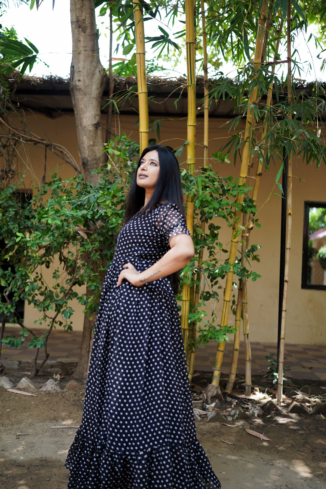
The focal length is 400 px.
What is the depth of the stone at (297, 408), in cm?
285.9
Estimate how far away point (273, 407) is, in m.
2.879
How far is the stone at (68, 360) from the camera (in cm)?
411.3
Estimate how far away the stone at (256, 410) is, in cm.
280.5
